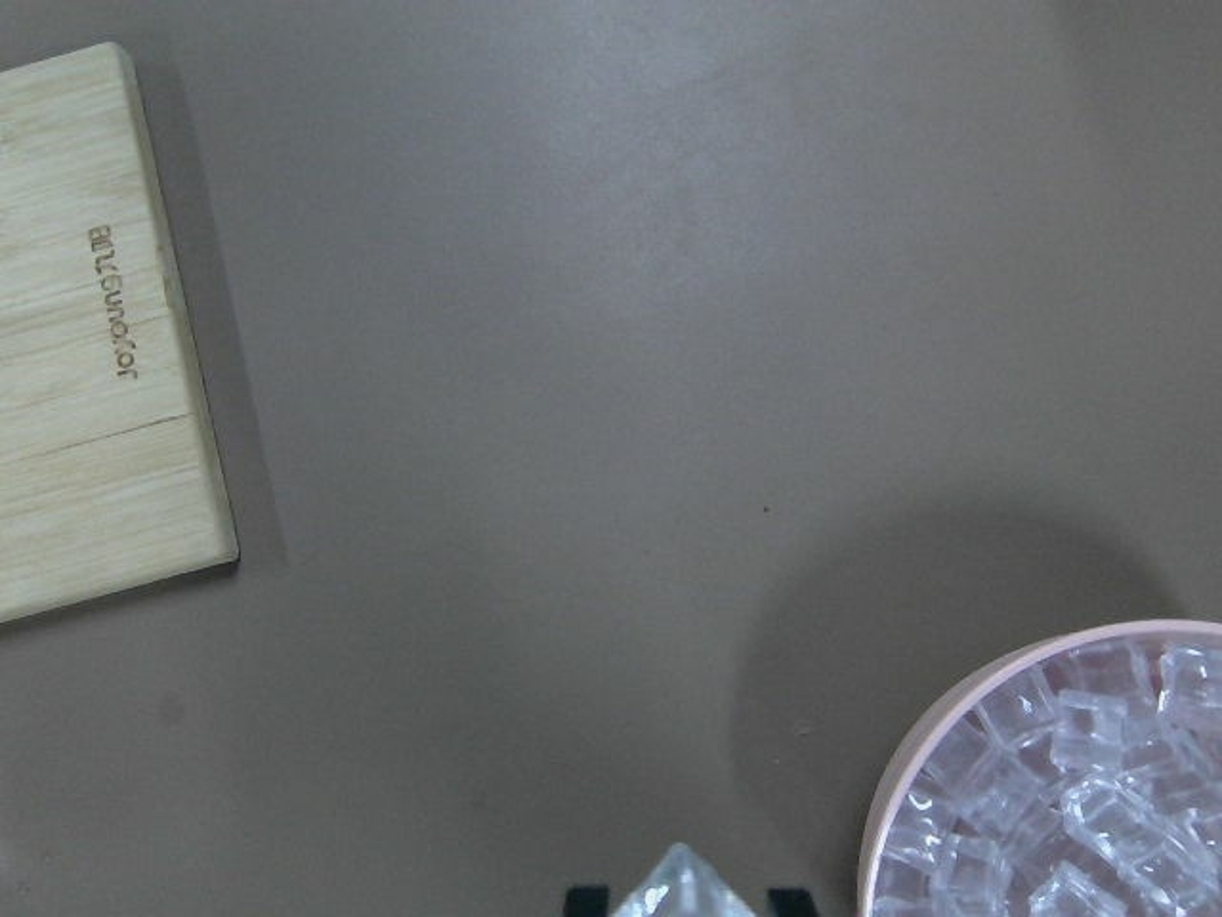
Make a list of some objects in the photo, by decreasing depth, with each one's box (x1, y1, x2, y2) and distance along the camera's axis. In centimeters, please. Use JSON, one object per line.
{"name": "wooden cutting board", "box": [0, 44, 237, 619], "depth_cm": 37.5}
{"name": "pink round bowl", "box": [857, 619, 1222, 917], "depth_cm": 28.1}

